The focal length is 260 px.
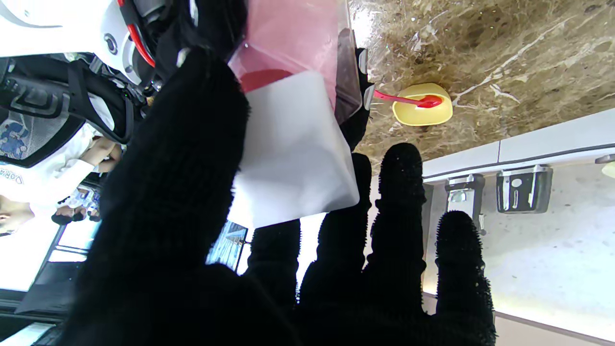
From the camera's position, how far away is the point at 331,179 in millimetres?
97

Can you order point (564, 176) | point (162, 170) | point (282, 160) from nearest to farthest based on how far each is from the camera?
point (162, 170) < point (282, 160) < point (564, 176)

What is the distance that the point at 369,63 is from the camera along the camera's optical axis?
411 millimetres

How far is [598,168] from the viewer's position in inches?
18.57

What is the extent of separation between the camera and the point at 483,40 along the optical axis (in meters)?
0.340

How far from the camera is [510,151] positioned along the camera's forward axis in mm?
599

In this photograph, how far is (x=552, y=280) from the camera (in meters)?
0.478

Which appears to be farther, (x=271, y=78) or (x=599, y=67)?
(x=599, y=67)

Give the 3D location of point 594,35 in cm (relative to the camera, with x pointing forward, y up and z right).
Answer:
(30.6, 17.0, 34.2)

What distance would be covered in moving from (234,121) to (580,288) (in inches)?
25.24

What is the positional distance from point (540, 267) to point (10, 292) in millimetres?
3988

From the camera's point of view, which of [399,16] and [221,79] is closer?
[221,79]

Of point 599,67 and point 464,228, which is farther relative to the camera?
point 599,67

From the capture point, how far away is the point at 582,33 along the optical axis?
0.306 m

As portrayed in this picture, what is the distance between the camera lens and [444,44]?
356 millimetres

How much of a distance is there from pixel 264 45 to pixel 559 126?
25.35 inches

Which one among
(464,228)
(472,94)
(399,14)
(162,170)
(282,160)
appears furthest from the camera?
(472,94)

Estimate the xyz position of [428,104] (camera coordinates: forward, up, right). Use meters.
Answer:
(0.433, 0.120, 0.194)

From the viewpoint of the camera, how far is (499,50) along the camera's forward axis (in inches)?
13.76

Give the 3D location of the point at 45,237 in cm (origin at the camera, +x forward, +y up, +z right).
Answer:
(254.9, -59.4, -262.6)

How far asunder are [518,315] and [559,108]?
395 mm

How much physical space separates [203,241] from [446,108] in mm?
464

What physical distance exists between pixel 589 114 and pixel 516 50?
230 mm
